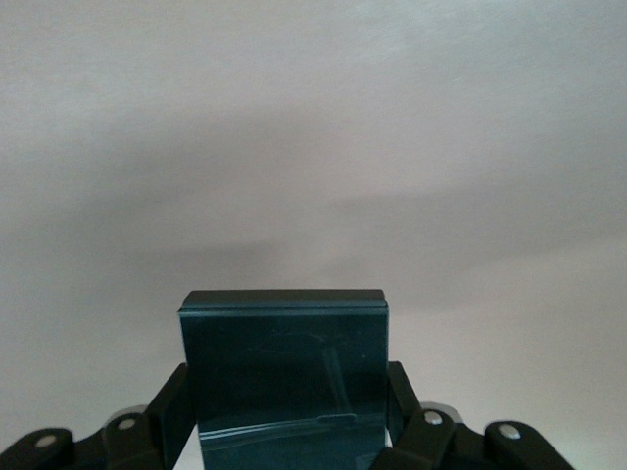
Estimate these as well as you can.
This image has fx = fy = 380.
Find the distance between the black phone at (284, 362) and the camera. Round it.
About 5 in

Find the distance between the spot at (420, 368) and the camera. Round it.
About 11 in

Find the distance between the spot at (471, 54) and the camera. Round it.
About 8 in

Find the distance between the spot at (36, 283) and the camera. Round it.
About 10 in

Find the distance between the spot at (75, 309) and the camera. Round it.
About 10 in

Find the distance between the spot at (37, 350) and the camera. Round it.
About 11 in

